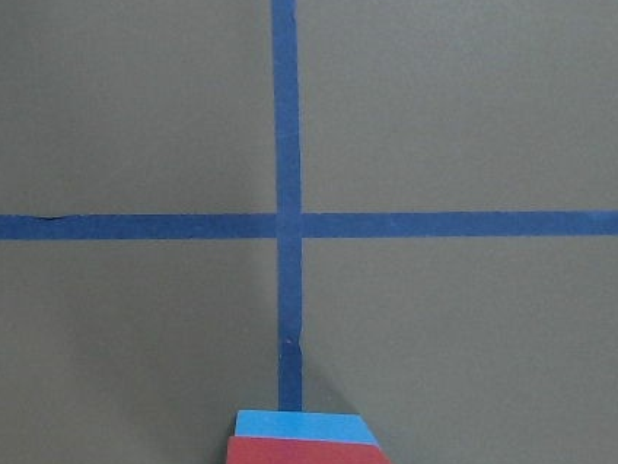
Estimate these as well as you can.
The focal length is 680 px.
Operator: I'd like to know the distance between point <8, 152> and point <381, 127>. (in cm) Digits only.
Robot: 15.1
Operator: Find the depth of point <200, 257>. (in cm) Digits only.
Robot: 27.2
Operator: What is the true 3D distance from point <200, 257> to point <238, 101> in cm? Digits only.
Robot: 6.5
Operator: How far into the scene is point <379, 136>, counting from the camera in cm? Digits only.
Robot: 27.8
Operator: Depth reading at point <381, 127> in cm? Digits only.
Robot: 27.9
